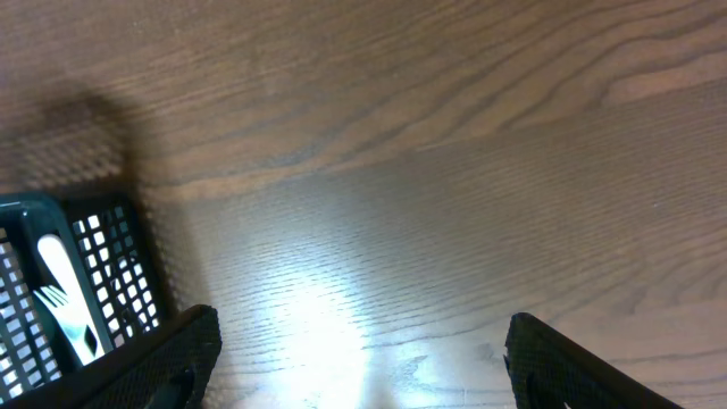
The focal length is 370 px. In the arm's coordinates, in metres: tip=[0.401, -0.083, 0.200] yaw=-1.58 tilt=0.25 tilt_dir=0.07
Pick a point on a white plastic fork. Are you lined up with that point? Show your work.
White plastic fork: pixel (61, 307)
Going straight down, the gripper lands at: (366, 199)
Error right in the image ≈ -0.267 m
Error up in the image ≈ -0.098 m
Image right, in the arm's axes = (cos(yaw), sin(yaw)) = (cos(-1.58), sin(-1.58)) = (-0.009, -1.000)
Image up, in the arm's axes = (-sin(yaw), cos(yaw)) = (1.000, -0.009)
Move = error right × image right + error up × image up = -0.267 × (-0.009, -1.000) + (-0.098) × (1.000, -0.009) = (-0.096, 0.268) m
Target = tip + move = (0.401, -0.083) + (-0.096, 0.268) = (0.305, 0.185) m
Distance to move = √((-0.096)² + 0.268²) = 0.285 m
Lined up (within 0.02 m)? 0.285 ≥ 0.02, so no
